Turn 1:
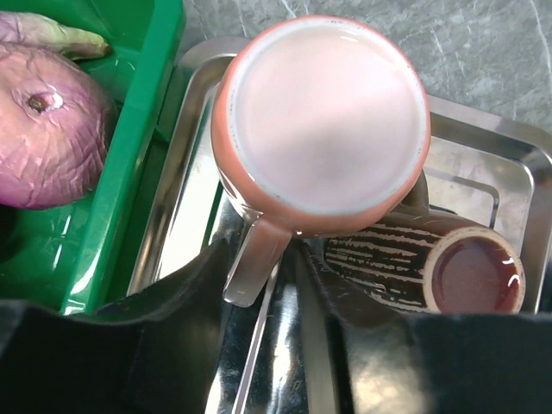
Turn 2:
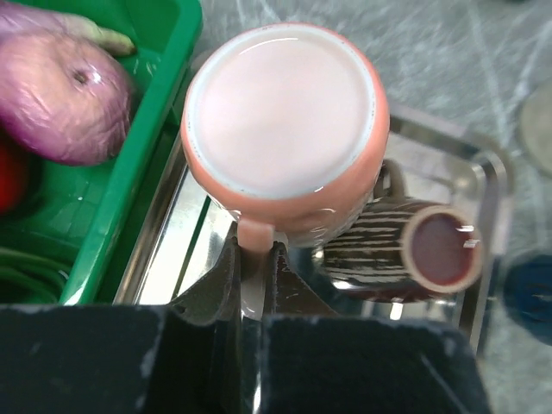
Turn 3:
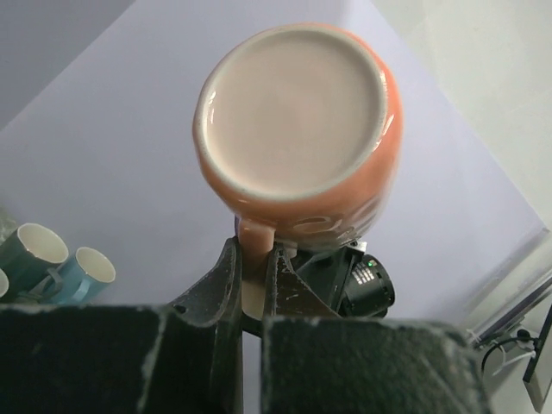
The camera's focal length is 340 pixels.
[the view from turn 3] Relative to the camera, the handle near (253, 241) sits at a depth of 4.8 inches.
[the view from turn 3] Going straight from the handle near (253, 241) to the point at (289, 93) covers 2.1 inches.
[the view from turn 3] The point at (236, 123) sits 4.5 inches from the camera.
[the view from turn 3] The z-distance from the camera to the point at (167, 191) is 28.8 inches.
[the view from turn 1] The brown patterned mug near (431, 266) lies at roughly 4.7 inches from the camera.
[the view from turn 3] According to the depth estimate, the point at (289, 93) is 4.5 inches from the camera.
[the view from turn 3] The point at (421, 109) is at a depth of 28.8 inches.
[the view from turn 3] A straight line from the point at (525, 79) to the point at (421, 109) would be 10.0 inches long.
